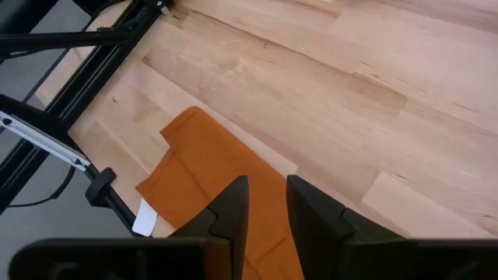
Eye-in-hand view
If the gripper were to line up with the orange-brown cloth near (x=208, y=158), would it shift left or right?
For the orange-brown cloth near (x=208, y=158), it's left.
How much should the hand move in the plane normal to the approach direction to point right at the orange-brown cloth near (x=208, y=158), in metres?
Move 0.066 metres to the left and 0.090 metres down.
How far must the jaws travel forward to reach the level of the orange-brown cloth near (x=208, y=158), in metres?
I'd say 0.226 metres.
